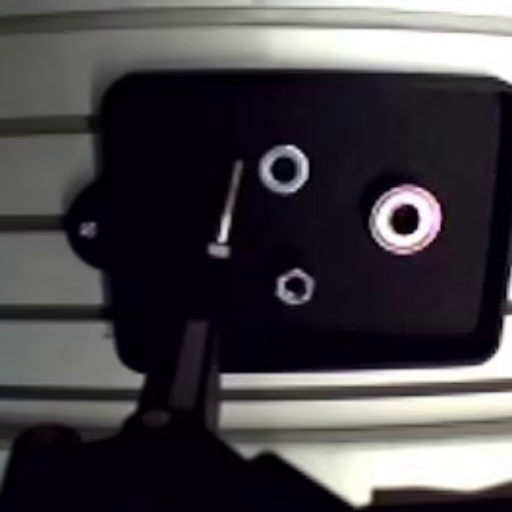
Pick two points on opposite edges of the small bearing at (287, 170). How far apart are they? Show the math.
Real span ≈ 2.4 cm
Opposite edges: (259, 170), (310, 170)
Span in the image = 310 - 259 = 51 px
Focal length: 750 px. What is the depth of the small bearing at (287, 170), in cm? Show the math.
Distance = focal length × real span / span in the image = 750 × 2.4 / 51 = 35.3 cm
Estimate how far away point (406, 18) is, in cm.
33.8
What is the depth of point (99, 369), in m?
0.392
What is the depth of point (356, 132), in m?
0.348
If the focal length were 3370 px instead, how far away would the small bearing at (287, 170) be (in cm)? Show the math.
Distance = focal length × real span / span in the image = 3370 × 2.4 / 51 = 158.6 cm
